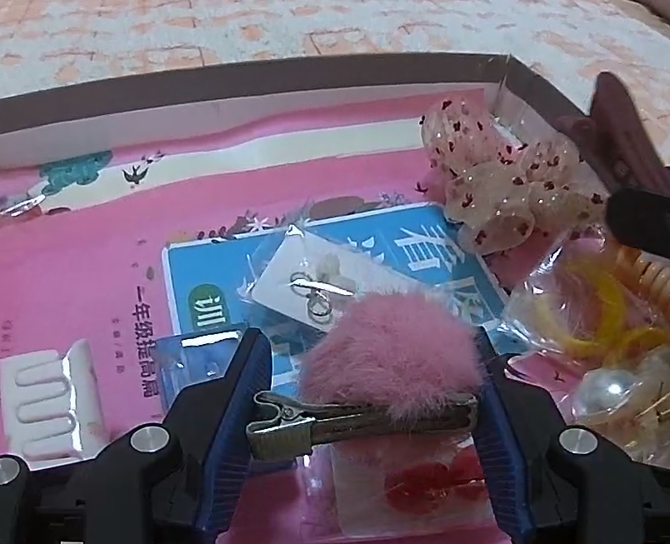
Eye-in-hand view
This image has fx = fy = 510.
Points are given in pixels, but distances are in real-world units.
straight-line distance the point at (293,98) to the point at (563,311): 161 mm
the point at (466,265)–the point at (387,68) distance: 116 mm
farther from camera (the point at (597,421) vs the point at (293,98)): the point at (293,98)
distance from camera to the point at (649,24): 542 mm
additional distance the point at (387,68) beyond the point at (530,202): 71 mm
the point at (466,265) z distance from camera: 200 mm
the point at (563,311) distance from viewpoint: 171 mm
